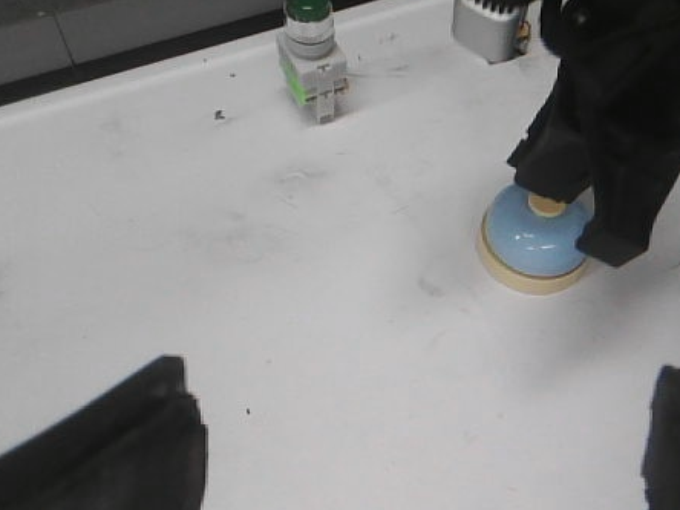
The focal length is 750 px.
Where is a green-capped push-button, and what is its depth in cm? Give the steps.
Pixel: (308, 2)
Opposite edges: (285, 3), (330, 3)
Apparent span = 330 - 285 = 45 px
True span: about 2.3 cm
Depth = focal length * true span / apparent span = 750 * 2.3 / 45 = 38.3 cm
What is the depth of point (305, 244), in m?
0.412
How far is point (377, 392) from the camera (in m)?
0.366
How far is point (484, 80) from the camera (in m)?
0.496
